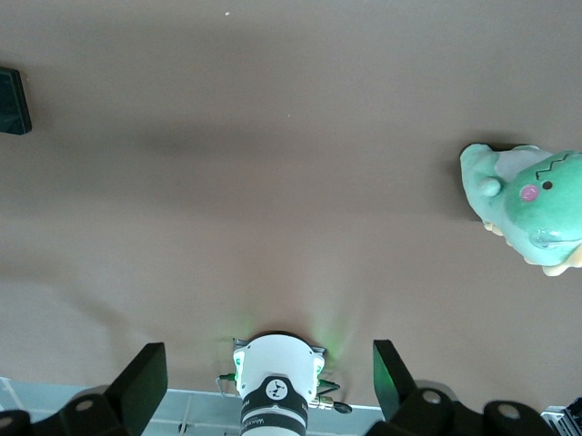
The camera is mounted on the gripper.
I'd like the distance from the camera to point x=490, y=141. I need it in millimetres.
About 472 millimetres
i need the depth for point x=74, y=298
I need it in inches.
About 26.3 inches
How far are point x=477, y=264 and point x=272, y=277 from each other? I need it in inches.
About 13.8 inches
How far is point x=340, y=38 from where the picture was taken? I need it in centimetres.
About 41.3 centimetres
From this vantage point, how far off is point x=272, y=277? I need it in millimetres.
About 620 millimetres
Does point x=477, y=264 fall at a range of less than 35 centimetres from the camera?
No
